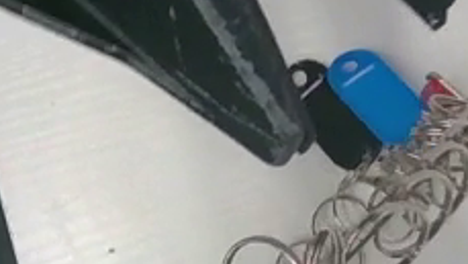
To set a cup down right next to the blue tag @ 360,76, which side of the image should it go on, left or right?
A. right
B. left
A
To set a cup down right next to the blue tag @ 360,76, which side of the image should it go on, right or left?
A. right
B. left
A
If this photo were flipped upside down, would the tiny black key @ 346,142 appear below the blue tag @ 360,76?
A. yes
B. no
B
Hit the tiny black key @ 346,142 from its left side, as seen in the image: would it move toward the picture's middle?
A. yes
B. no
B
